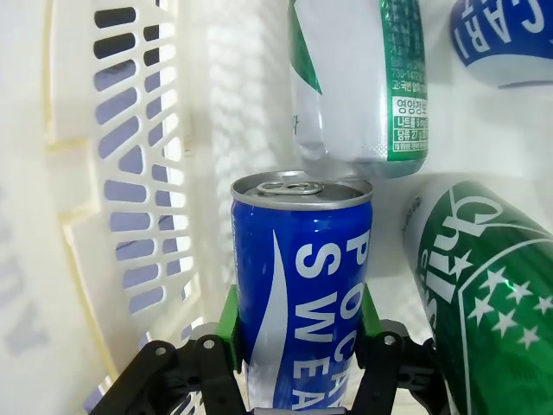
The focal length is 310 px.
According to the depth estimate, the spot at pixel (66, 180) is 74 millimeters from the camera.
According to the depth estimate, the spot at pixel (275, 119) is 145 millimeters from the camera.
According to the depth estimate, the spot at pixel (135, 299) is 108 millimeters from the camera.
